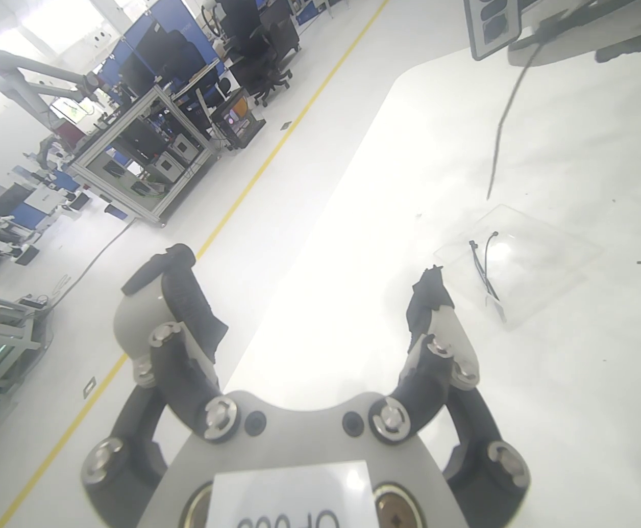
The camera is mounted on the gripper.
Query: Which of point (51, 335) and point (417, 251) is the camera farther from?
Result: Point (51, 335).
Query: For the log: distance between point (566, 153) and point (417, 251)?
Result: 0.7 feet.
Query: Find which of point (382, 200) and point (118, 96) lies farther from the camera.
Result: Point (118, 96).
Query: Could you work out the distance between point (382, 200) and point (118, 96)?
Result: 11.3 feet.
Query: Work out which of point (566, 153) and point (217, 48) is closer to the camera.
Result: Point (566, 153).
